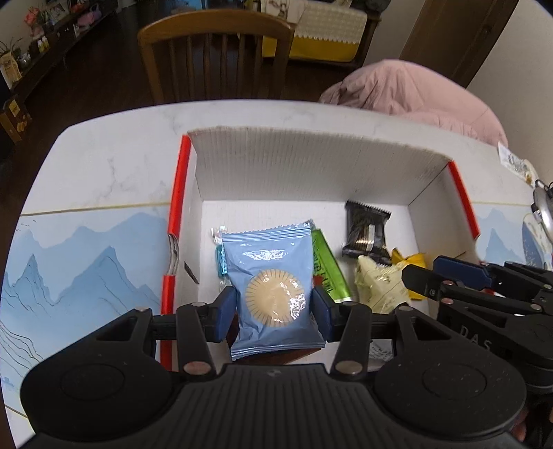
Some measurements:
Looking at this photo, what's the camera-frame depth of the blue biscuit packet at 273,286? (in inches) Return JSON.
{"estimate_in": 5.9}
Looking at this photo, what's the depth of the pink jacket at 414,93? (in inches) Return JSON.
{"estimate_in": 20.4}
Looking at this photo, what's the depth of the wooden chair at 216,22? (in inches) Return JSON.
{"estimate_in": 21.1}
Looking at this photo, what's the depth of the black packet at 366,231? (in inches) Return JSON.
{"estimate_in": 10.4}
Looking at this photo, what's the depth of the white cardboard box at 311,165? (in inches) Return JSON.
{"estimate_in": 9.9}
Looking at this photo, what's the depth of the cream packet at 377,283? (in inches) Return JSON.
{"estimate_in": 8.8}
